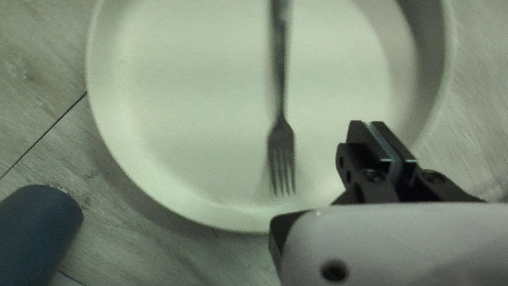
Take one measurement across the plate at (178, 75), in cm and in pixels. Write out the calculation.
Real span ~ 23.3 cm
Opposite edges: (94, 116), (425, 116)
Span in pixels = 425 - 94 = 331 px
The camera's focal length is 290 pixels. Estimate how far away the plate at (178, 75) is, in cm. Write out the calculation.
Distance from the camera = focal length * real span / span in pixels = 290 * 23.3 / 331 = 20.4 cm
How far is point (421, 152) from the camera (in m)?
0.234
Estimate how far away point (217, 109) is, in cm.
20.4
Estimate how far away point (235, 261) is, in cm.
28.9
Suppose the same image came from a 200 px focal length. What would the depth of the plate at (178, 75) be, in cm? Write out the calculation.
Distance from the camera = focal length * real span / span in pixels = 200 * 23.3 / 331 = 14.1 cm
